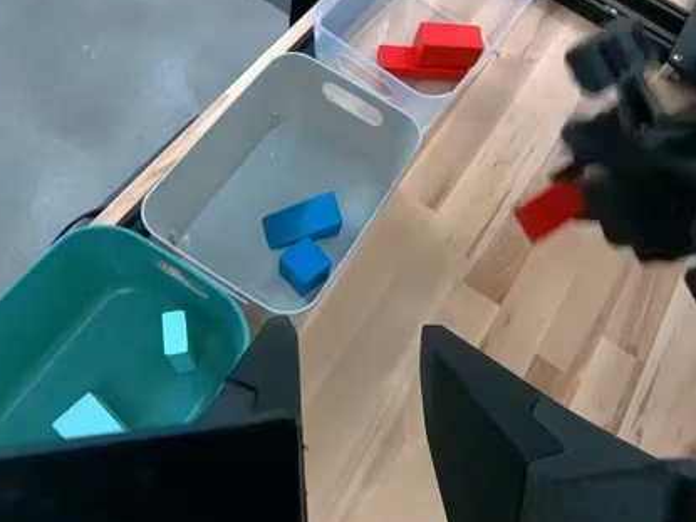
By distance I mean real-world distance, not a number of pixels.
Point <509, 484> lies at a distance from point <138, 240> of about 34.6 centimeters.
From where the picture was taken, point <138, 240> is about 36.6 centimeters away.
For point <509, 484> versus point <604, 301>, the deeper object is point <604, 301>.
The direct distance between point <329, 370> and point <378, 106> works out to 21.5 centimeters.
